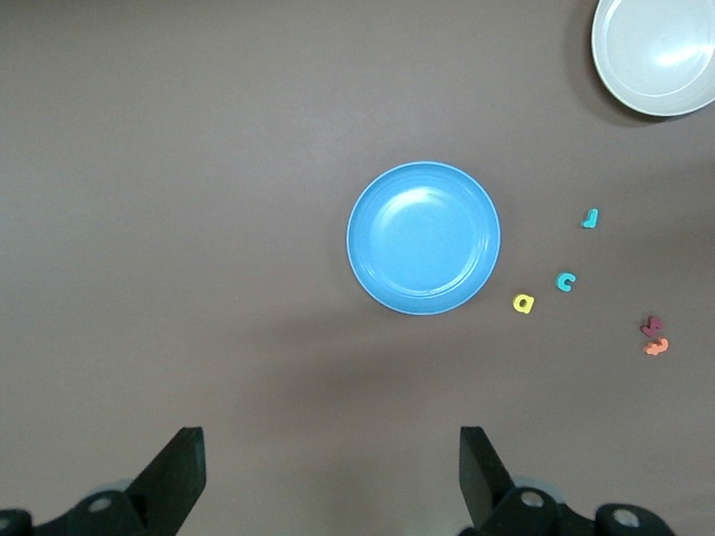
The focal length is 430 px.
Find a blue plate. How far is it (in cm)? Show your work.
Position in the image: (422, 226)
Endpoints: (346, 238), (499, 238)
Size in pixels = 499 − 346 = 153 px
Physical size ≈ 19.6 cm
Depth = focal length × physical size / size in pixels = 430 × 19.6 / 153 = 55.1 cm
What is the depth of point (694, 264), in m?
0.583
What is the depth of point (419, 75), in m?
0.546
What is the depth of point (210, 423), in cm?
61.9
